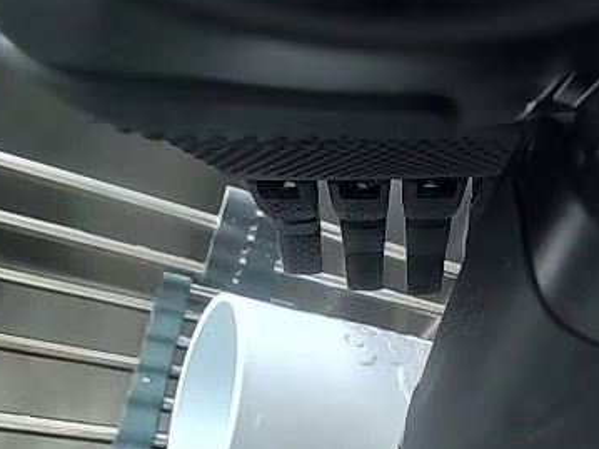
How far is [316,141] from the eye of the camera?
70 millimetres

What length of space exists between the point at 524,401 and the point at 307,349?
0.104 meters

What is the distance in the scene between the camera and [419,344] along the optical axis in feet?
0.583

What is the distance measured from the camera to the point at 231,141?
0.073m

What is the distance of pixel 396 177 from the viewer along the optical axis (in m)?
0.082

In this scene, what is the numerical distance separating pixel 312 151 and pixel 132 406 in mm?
173

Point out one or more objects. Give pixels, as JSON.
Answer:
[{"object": "white cup", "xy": [281, 434]}]

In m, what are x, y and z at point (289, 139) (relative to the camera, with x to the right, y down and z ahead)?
(-0.001, -0.011, 0.071)

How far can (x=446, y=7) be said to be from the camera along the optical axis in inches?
1.90

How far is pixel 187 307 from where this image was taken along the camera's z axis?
0.250m

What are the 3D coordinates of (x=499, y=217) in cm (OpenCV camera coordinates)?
(2.5, -0.1, 6.1)

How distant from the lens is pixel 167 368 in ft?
0.745

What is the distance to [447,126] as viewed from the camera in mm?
61

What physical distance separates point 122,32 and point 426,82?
0.030 meters

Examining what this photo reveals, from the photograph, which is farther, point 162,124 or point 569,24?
point 162,124

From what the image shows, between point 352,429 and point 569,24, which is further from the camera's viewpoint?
point 352,429

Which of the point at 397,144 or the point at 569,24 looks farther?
the point at 397,144
